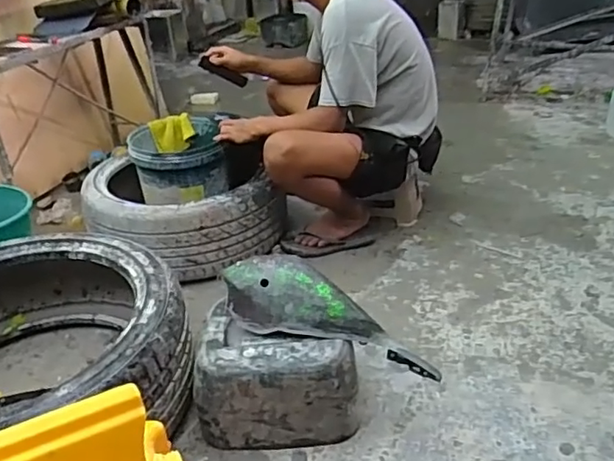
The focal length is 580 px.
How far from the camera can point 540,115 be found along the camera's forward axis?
2.635m

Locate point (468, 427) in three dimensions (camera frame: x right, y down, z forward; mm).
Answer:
(318, 388, 1135)

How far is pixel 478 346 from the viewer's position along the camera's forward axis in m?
1.336

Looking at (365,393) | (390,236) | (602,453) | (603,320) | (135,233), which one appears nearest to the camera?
(602,453)

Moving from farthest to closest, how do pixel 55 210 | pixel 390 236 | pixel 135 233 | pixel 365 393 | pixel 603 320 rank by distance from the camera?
pixel 55 210, pixel 390 236, pixel 135 233, pixel 603 320, pixel 365 393

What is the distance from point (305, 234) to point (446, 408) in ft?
2.438

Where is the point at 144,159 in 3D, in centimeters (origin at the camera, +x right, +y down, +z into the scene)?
(-47.3, -20.7, 167.9)

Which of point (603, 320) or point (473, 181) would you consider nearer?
point (603, 320)

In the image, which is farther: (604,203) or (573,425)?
(604,203)

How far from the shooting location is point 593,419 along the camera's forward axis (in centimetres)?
113.5

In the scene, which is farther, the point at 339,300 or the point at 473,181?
the point at 473,181

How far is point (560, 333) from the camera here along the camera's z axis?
1359mm

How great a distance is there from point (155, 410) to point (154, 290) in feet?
0.777

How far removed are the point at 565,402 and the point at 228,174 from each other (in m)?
1.087

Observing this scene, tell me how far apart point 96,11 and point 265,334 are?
4.694 feet

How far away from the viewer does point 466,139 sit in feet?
7.956

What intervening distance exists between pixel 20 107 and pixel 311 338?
4.868ft

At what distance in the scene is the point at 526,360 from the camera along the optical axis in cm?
128.7

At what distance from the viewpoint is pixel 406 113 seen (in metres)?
1.633

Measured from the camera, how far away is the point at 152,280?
47.05 inches

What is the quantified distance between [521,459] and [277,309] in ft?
1.733

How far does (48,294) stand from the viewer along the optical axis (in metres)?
1.506

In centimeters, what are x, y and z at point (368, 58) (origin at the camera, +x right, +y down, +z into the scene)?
(15.9, -44.5, 149.4)
